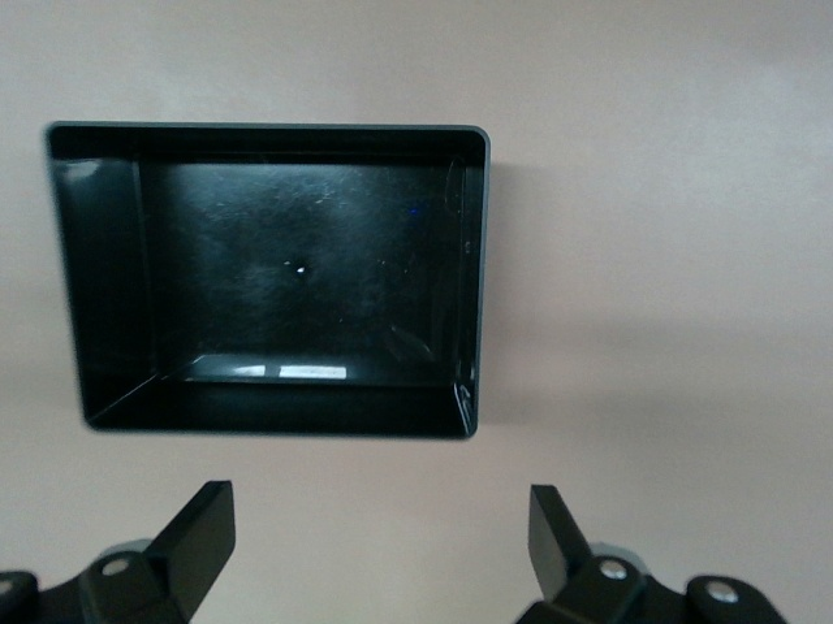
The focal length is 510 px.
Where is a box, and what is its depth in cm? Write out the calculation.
Location: (109, 285)
Edges: (263, 433), (267, 125)
Size in pixels = √((267 - 263)² + (433 - 125)²) = 308 px
Physical size ≈ 24.1 cm
Distance from the camera = focal length · physical size / size in pixels = 510 · 24.1 / 308 = 39.9 cm
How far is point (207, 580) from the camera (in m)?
0.133
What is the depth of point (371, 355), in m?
0.496
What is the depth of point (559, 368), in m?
0.496
